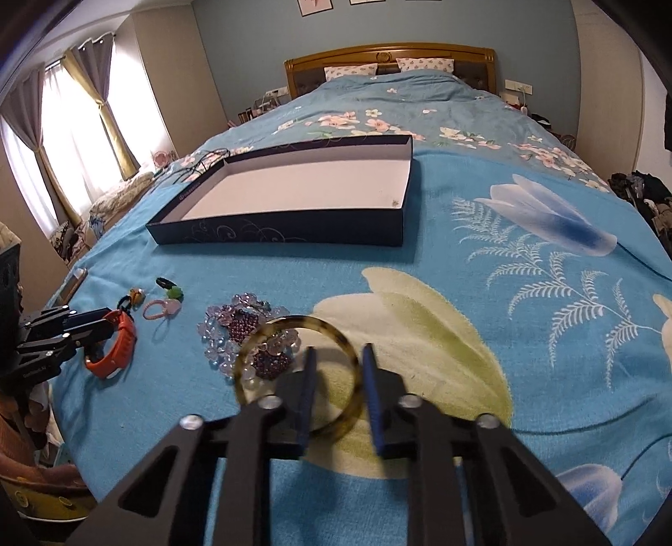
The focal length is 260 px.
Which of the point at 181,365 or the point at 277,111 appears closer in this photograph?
the point at 181,365

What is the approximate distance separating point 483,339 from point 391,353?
0.05m

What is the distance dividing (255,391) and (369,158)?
11.54 inches

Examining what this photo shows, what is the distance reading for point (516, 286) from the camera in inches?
5.45

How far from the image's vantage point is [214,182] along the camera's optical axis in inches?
13.69

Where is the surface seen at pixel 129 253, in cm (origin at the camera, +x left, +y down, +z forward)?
(30.0, -5.5, 28.1)

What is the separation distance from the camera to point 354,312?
15.0 centimetres

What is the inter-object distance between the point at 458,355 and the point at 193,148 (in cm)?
285.7

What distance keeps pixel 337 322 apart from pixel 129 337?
173 millimetres

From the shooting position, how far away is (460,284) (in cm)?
14.9

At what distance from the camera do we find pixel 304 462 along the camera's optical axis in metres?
0.10

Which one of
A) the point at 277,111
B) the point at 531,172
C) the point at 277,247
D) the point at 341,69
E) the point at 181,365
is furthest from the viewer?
the point at 341,69

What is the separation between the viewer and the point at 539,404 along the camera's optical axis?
3.48 inches

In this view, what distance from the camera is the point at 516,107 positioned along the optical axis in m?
1.28

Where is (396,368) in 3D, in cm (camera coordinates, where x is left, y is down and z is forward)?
(-2.9, 3.8, 12.2)

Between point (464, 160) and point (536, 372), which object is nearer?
point (536, 372)

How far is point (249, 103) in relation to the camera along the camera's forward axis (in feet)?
6.88
